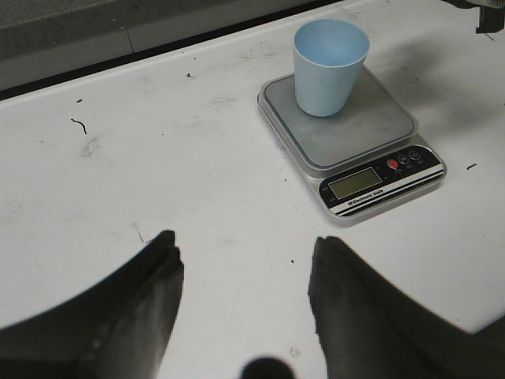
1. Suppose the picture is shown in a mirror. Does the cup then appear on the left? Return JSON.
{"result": "yes"}
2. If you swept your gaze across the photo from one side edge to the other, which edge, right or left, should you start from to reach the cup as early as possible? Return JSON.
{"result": "right"}
